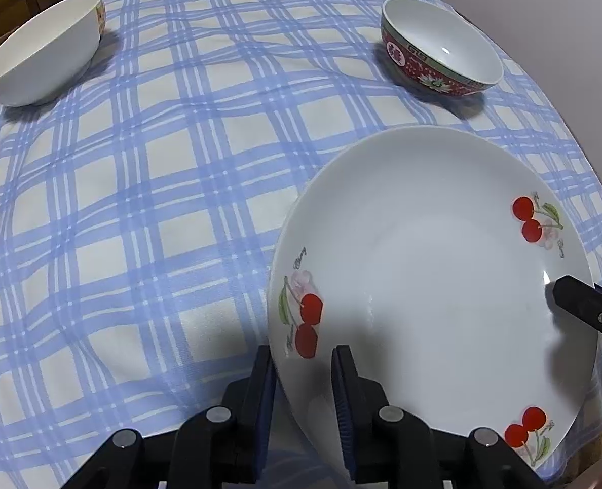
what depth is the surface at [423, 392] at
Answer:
It's roughly 13.0 cm from the lens.
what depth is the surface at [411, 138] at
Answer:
It's roughly 14.9 cm from the lens.
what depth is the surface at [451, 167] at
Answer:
It's roughly 15.7 cm from the lens.
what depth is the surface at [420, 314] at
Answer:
It's roughly 14.5 cm from the lens.
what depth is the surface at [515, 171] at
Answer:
It's roughly 15.1 cm from the lens.
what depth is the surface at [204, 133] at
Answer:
It's roughly 17.6 cm from the lens.
